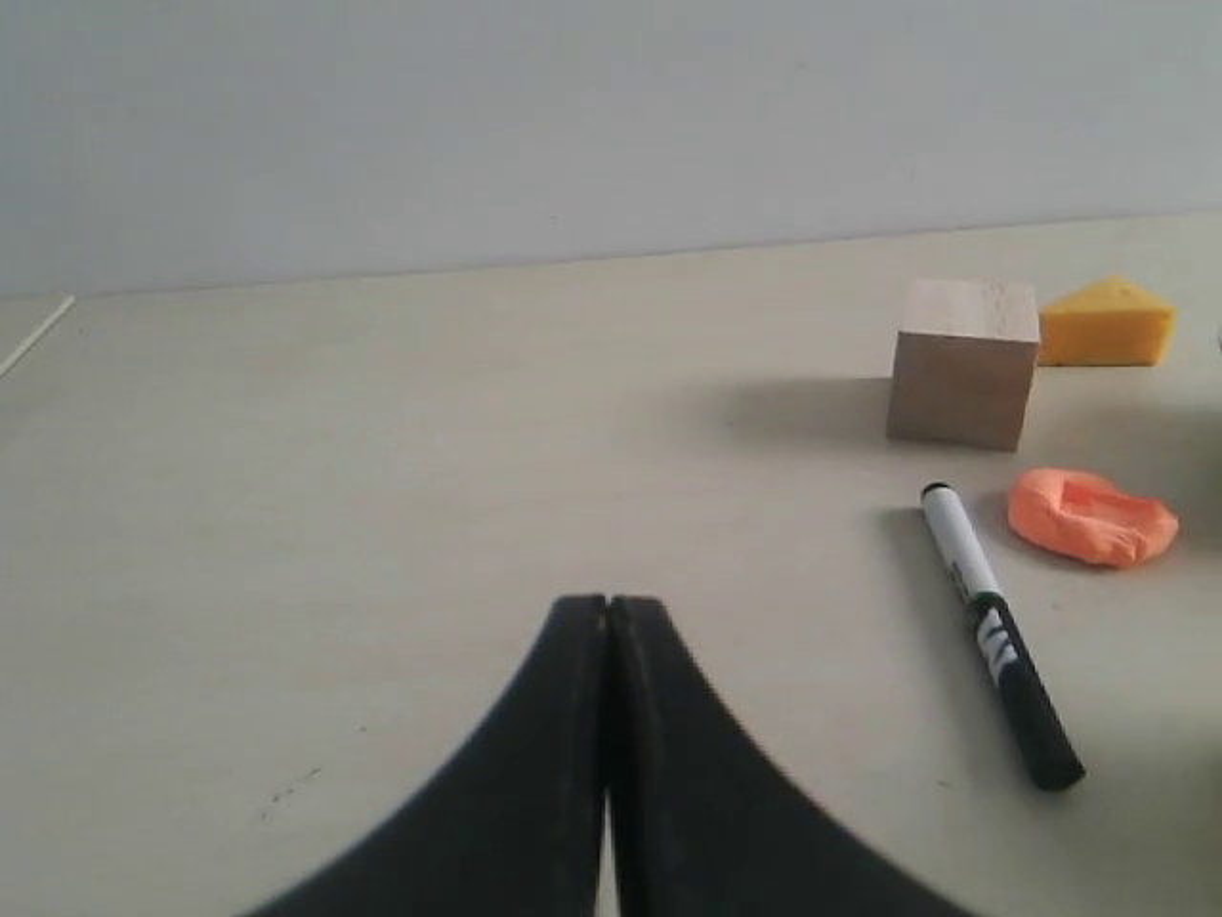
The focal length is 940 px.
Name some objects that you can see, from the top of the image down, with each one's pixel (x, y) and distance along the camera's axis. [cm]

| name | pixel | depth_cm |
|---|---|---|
| yellow cheese wedge | [1112, 321] | 49.8 |
| wooden block | [967, 352] | 43.2 |
| orange play dough | [1083, 516] | 38.9 |
| black and white marker | [1047, 753] | 29.7 |

